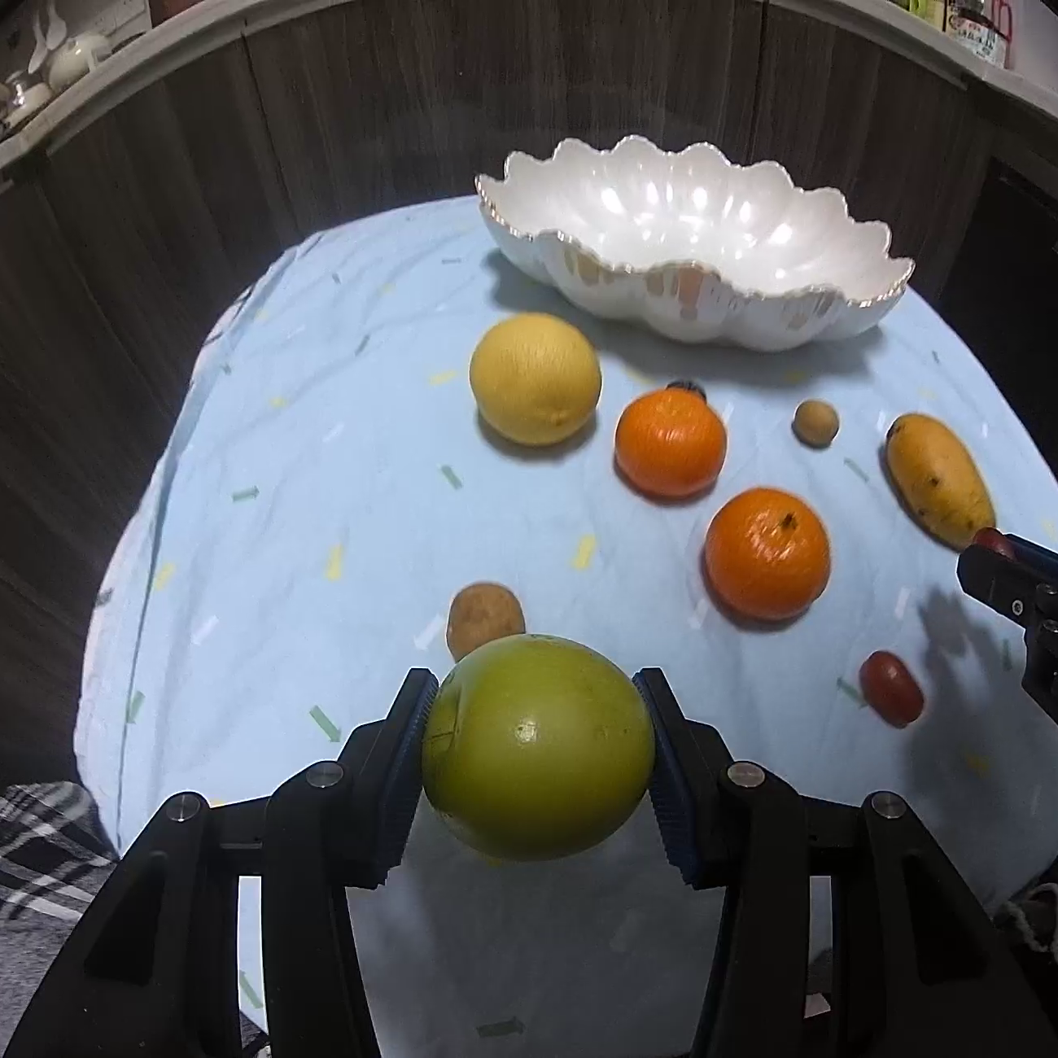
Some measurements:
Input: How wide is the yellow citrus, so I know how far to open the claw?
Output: 5.2cm
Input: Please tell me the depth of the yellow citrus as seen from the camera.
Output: 18.5cm
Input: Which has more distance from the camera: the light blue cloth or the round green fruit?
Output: the light blue cloth
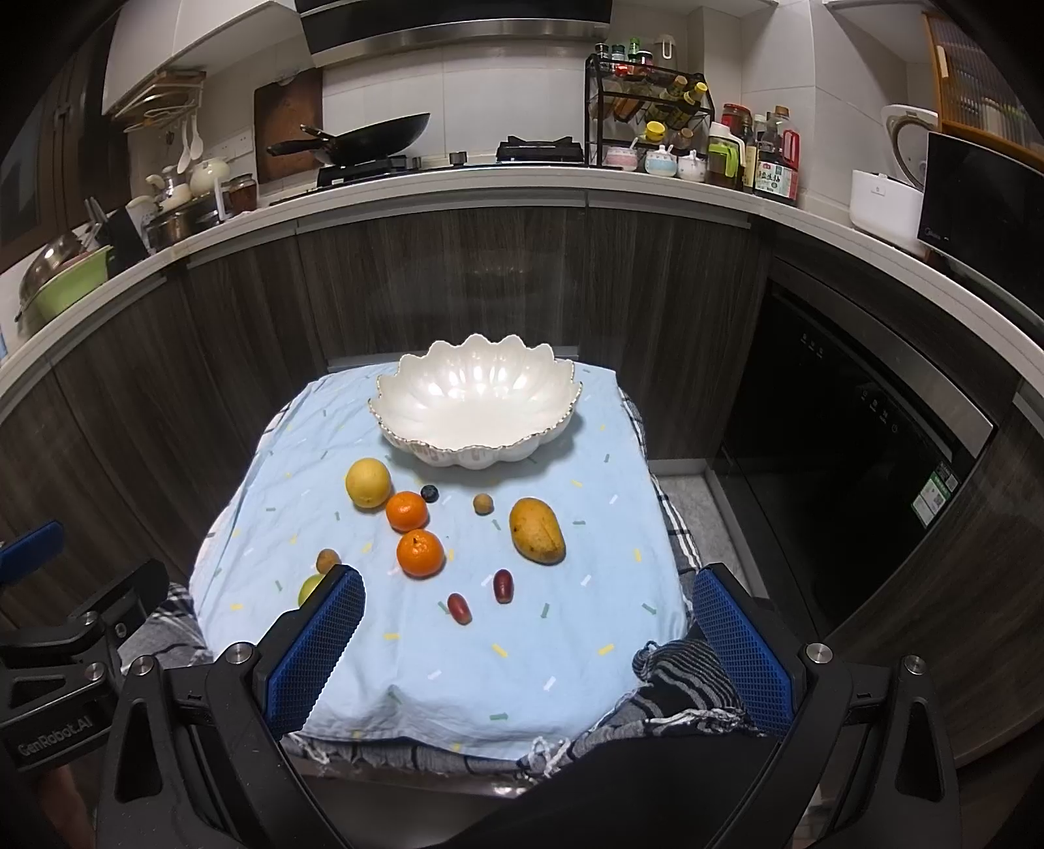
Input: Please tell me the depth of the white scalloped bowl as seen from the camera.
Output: 59.1cm
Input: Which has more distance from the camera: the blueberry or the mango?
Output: the blueberry
